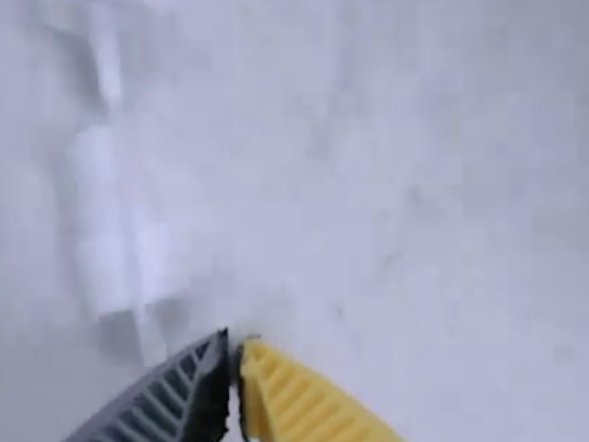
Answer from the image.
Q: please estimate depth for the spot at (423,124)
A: 14.5 cm.
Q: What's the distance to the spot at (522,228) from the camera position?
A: 14.6 cm.
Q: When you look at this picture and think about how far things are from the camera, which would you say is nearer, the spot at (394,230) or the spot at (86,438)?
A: The spot at (86,438).
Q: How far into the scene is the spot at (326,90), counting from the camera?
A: 14.7 cm.
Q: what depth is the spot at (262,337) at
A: 15.5 cm.
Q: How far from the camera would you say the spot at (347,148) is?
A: 14.8 cm.
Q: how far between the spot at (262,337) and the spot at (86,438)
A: 6.4 cm.
